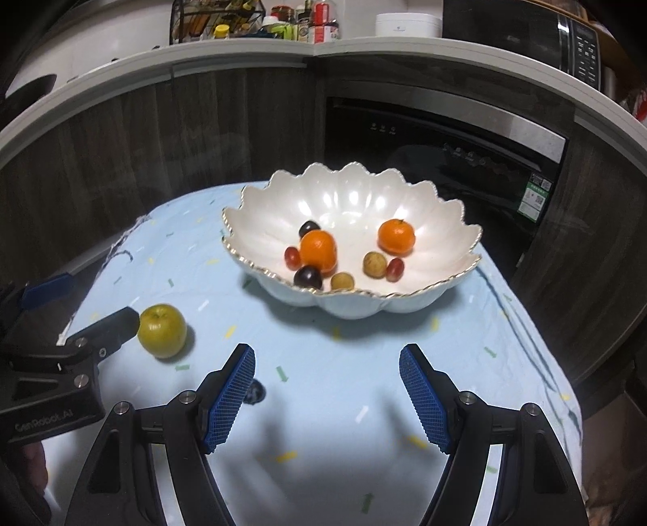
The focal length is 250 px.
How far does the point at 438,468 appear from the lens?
0.125 m

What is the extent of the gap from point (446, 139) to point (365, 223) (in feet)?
0.896

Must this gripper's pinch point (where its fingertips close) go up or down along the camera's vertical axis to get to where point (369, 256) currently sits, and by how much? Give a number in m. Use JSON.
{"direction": "up", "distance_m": 0.060}

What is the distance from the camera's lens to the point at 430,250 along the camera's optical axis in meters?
0.288

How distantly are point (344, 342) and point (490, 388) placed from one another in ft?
0.462

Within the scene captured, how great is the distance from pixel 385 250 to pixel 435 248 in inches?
2.51

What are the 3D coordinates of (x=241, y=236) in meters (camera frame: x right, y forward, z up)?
(-0.091, 0.252, 0.046)

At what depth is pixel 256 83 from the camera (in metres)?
0.446

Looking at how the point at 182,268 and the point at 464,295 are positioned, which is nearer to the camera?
the point at 464,295

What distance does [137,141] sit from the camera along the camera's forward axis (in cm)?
34.7

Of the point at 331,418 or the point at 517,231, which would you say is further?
the point at 517,231

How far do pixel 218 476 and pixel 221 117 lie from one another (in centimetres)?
63.1

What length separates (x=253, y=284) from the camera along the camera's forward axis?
260 millimetres

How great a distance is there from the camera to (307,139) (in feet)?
2.135

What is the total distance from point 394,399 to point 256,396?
10.4 cm

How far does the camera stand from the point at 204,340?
0.204m

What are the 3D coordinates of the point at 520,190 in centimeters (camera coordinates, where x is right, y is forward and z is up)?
(35.0, 32.7, 16.0)

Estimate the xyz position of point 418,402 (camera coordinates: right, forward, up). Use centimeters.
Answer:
(3.8, 8.7, -5.0)

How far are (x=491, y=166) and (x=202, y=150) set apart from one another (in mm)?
613

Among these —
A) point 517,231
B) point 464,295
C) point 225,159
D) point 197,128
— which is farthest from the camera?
point 225,159

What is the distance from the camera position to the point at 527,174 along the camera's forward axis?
0.988 ft

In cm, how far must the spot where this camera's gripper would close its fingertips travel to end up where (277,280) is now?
6.4

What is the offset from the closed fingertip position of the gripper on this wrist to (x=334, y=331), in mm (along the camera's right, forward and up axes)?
(6, 91, -10)

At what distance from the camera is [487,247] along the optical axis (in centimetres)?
43.8

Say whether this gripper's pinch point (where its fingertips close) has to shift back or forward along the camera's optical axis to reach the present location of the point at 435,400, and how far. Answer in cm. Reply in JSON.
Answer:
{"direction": "back", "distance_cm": 5.6}

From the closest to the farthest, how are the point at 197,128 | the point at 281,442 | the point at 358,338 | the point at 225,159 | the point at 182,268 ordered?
the point at 281,442 < the point at 358,338 < the point at 182,268 < the point at 197,128 < the point at 225,159

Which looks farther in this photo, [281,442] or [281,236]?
[281,236]
